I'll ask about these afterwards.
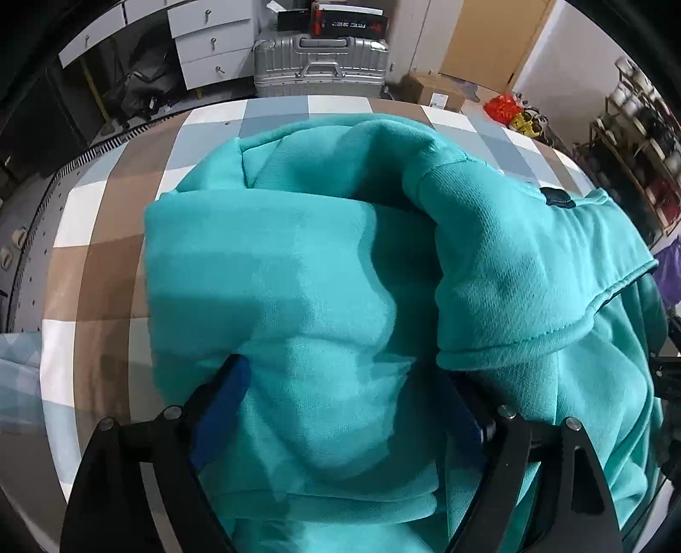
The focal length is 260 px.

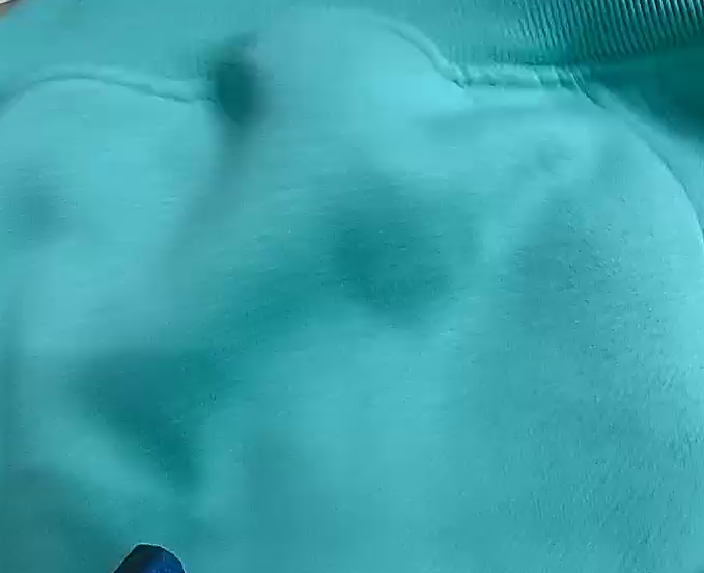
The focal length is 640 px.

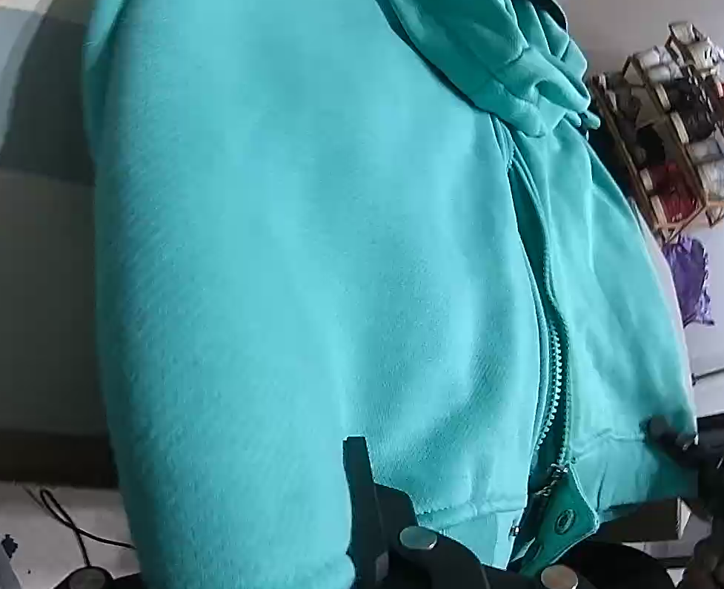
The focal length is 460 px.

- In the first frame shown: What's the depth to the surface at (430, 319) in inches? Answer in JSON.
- {"answer_in": 4.0}
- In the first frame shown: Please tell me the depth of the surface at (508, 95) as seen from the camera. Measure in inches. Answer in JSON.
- {"answer_in": 39.0}
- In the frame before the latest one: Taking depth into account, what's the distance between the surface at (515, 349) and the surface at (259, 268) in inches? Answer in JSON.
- {"answer_in": 1.8}
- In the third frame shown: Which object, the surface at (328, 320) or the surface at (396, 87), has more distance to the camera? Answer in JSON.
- {"answer": "surface at (396, 87)"}
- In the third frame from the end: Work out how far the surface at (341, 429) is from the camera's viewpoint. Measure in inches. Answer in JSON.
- {"answer_in": 3.5}
